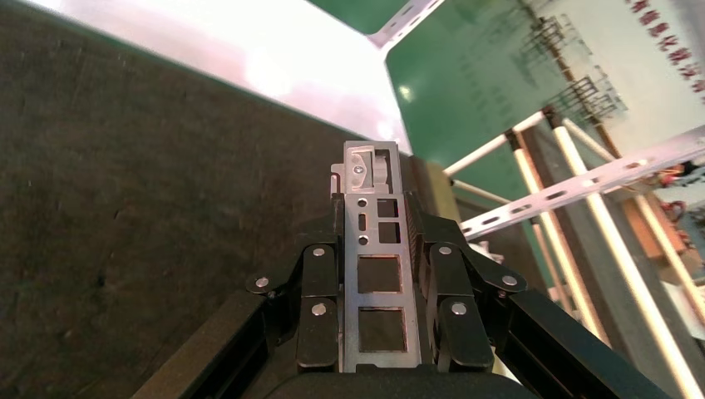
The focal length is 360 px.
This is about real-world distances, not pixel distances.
Between the spot at pixel (638, 319) and the spot at pixel (520, 134), the distance is 508 millimetres.
In the real scene, the spot at pixel (679, 235) and the spot at pixel (658, 328) are separated by 766 millimetres, point to point.
The spot at pixel (679, 235) sits 1228 millimetres from the camera.
Looking through the camera, the spot at pixel (580, 211) is about 827 millimetres away.
The photo places the spot at pixel (658, 328) at a depth of 690 millimetres.
Of the spot at pixel (479, 261) and the spot at pixel (634, 226), the one farther from the camera is the spot at pixel (634, 226).
By my estimate, the spot at pixel (638, 319) is 721 millimetres from the camera.
The spot at pixel (520, 134) lies at roughly 977 millimetres from the camera.
